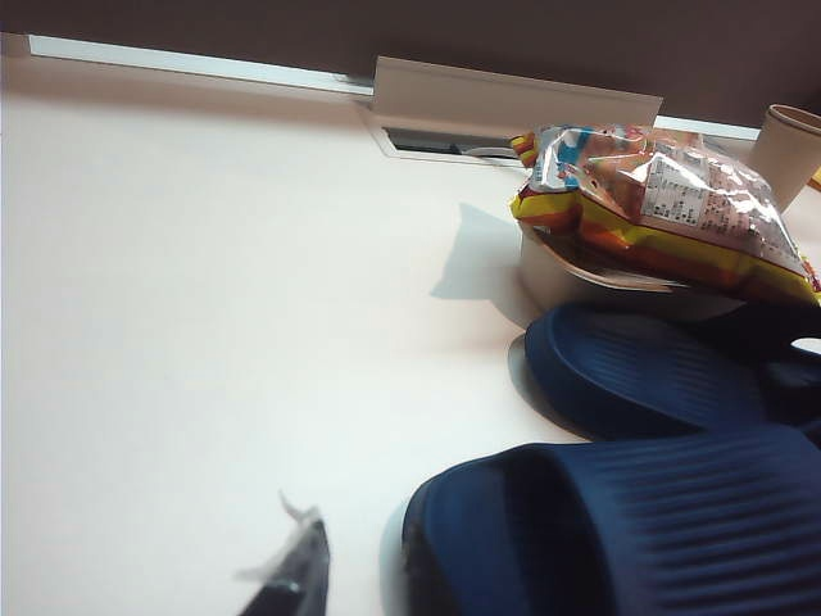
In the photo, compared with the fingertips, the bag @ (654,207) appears higher.
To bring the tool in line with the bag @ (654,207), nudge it right.
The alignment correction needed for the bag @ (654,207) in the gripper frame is 0.14 meters right and 0.03 meters down.
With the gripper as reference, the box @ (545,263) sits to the right.
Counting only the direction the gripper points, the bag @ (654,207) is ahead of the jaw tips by 0.25 meters.
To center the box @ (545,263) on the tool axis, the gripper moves 0.08 meters right and 0.07 meters down.
